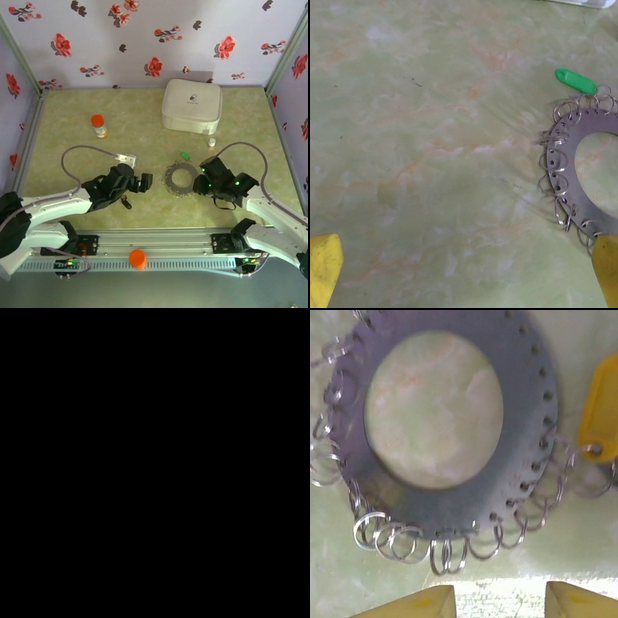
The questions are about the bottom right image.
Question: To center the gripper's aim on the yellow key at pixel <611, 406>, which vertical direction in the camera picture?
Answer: Up.

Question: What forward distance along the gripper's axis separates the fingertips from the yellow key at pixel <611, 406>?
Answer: About 0.08 meters.

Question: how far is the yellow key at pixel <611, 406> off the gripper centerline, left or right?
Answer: Right by 0.05 meters.

